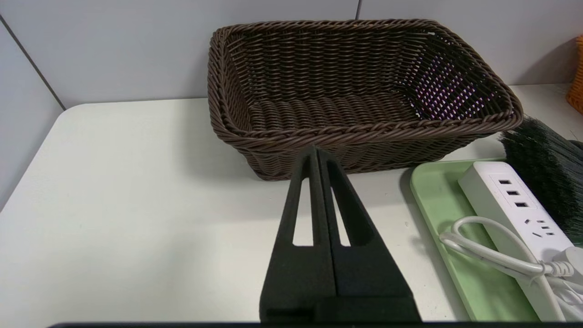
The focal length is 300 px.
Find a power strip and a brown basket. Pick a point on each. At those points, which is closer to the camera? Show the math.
Power strip: pixel (503, 201), depth ≈ 28.3 cm
Brown basket: pixel (377, 90), depth ≈ 43.0 cm
Depths: 28.3 < 43.0
Answer: power strip
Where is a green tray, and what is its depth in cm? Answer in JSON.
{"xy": [494, 299], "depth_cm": 25.4}
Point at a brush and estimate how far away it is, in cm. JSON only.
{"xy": [543, 155], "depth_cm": 29.9}
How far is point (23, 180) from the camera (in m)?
0.32
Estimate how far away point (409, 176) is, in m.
0.35
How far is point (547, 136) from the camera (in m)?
0.30
